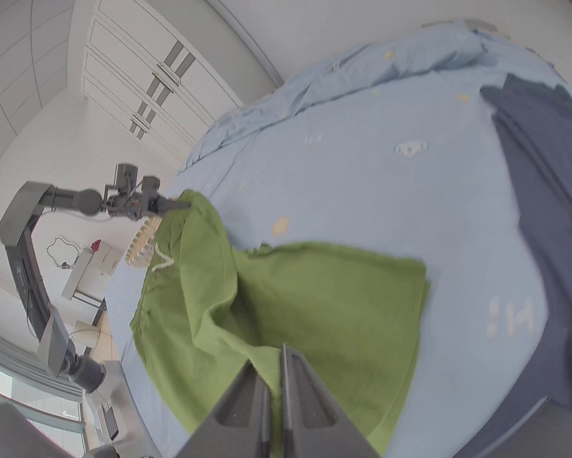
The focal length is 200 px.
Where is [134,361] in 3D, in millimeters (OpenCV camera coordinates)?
(-346, 297, 308)

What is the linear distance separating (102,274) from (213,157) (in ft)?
9.97

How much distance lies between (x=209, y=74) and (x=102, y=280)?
330.6 cm

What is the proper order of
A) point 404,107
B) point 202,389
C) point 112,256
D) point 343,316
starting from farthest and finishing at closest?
point 112,256 > point 404,107 > point 202,389 > point 343,316

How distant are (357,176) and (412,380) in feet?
0.87

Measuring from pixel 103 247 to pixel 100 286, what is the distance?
0.69 m

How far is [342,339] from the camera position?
136 mm

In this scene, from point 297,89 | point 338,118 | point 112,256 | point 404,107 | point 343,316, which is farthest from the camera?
point 112,256

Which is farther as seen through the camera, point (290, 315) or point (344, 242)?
point (344, 242)

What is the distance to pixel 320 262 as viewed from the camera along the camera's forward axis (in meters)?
0.19

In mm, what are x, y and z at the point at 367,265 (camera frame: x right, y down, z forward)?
(73, 31, 167)

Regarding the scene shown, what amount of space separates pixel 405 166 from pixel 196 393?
1.322ft

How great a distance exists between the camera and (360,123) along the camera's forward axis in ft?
1.23

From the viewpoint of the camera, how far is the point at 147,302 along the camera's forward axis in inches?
12.73

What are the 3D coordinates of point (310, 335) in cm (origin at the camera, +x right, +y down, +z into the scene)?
(2.2, 8.9, 15.0)

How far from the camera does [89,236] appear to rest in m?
2.10

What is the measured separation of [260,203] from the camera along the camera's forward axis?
1.277 ft

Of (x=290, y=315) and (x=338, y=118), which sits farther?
(x=338, y=118)

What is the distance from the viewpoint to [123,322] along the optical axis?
44.8 centimetres

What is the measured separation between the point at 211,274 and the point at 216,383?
0.13 meters

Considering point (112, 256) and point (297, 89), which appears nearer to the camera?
point (297, 89)

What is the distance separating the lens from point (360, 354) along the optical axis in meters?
0.12

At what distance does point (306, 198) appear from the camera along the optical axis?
321mm
